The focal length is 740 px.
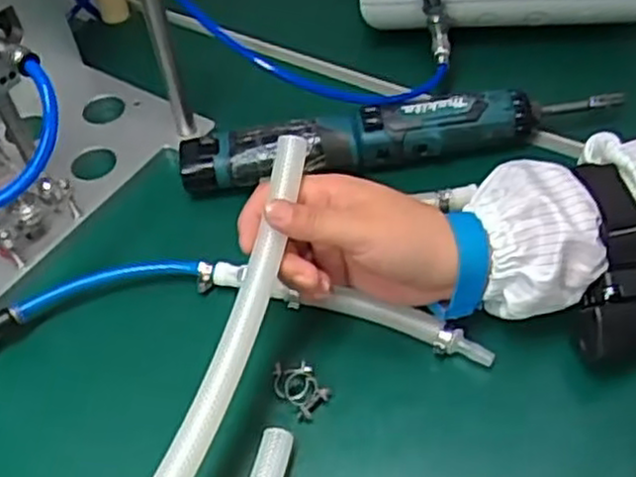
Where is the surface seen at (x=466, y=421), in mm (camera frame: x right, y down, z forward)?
(88, 108, 442)

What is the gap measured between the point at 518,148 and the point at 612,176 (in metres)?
0.125

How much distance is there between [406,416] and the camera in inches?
17.51

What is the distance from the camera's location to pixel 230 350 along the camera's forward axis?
1.287 feet

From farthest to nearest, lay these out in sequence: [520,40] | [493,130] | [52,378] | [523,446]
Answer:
[520,40] > [493,130] > [52,378] > [523,446]

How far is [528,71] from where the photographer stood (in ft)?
1.972

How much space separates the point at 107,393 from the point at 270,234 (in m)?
0.167

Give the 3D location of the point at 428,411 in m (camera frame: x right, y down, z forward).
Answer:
(0.066, 0.103, 0.446)

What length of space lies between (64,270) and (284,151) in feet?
0.647

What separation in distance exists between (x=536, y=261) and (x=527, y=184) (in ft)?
0.146

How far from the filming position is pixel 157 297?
507 millimetres

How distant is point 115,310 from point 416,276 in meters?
0.213

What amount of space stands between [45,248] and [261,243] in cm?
19.1

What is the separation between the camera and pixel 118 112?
0.622 meters

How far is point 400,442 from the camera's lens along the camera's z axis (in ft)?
1.432

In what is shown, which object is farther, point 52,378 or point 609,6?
point 609,6

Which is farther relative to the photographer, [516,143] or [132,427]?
[516,143]

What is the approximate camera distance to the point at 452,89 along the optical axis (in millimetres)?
564

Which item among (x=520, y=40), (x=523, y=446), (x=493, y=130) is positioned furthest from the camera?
(x=520, y=40)

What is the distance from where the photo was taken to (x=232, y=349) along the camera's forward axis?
392 mm

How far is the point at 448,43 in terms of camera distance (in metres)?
0.581

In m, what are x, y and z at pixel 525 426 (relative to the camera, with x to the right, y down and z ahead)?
(0.123, 0.111, 0.438)

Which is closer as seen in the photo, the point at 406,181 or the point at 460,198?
the point at 460,198
